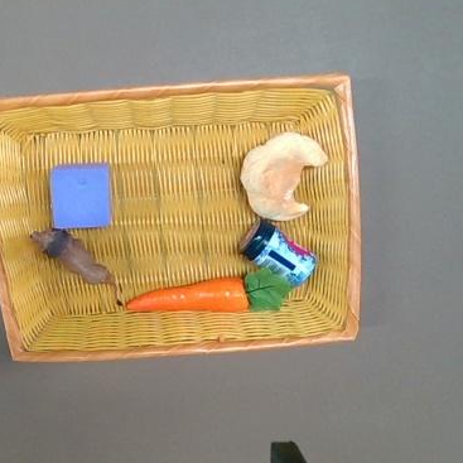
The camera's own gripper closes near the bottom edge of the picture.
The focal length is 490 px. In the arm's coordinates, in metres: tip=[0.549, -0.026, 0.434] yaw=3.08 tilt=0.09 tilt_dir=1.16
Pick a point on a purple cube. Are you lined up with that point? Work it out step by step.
Purple cube: at (78, 186)
Going straight down, the gripper lands at: (160, 252)
Error right in the picture ~ -0.082 m
Error up in the picture ~ 0.079 m
Picture right, in the arm's axes = (cos(yaw), sin(yaw)) = (cos(3.08), sin(3.08)) = (-0.998, 0.062)
Picture up, in the arm's axes = (-sin(yaw), cos(yaw)) = (-0.062, -0.998)
Move = error right * picture right + error up * picture up = -0.082 * (-0.998, 0.062) + 0.079 * (-0.062, -0.998) = (0.077, -0.084) m
New position = tip + move = (0.549, -0.026) + (0.077, -0.084) = (0.626, -0.110) m
Distance to move = sqrt(0.077**2 + (-0.084)**2) = 0.114 m
Lined up (within 0.02 m)? 0.114 >= 0.02, so no
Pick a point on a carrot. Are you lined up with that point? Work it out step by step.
Carrot: at (230, 295)
Going straight down, the gripper lands at: (160, 252)
Error right in the picture ~ 0.080 m
Error up in the picture ~ -0.045 m
Picture right, in the arm's axes = (cos(yaw), sin(yaw)) = (cos(3.08), sin(3.08)) = (-0.998, 0.062)
Picture up, in the arm's axes = (-sin(yaw), cos(yaw)) = (-0.062, -0.998)
Move = error right * picture right + error up * picture up = 0.080 * (-0.998, 0.062) + (-0.045) * (-0.062, -0.998) = (-0.077, 0.050) m
New position = tip + move = (0.549, -0.026) + (-0.077, 0.050) = (0.472, 0.024) m
Distance to move = sqrt((-0.077)**2 + 0.050**2) = 0.092 m
Lined up (within 0.02 m)? 0.092 >= 0.02, so no
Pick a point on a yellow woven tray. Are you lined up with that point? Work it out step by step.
Yellow woven tray: at (174, 141)
Going straight down, the gripper lands at: (160, 252)
Error right in the picture ~ 0.018 m
Error up in the picture ~ 0.126 m
Picture right, in the arm's axes = (cos(yaw), sin(yaw)) = (cos(3.08), sin(3.08)) = (-0.998, 0.062)
Picture up, in the arm's axes = (-sin(yaw), cos(yaw)) = (-0.062, -0.998)
Move = error right * picture right + error up * picture up = 0.018 * (-0.998, 0.062) + 0.126 * (-0.062, -0.998) = (-0.026, -0.125) m
New position = tip + move = (0.549, -0.026) + (-0.026, -0.125) = (0.523, -0.151) m
Distance to move = sqrt((-0.026)**2 + (-0.125)**2) = 0.128 m
Lined up (within 0.02 m)? 0.128 >= 0.02, so no
